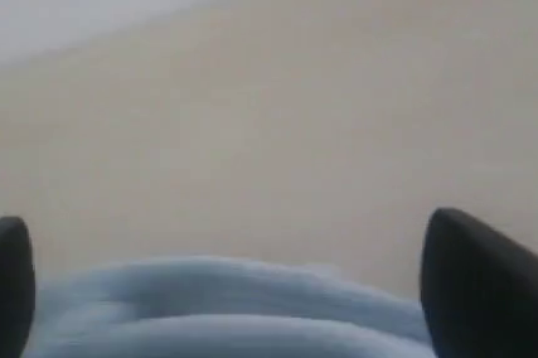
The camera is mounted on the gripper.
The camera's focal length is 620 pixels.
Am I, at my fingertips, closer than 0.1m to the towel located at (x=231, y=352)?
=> No
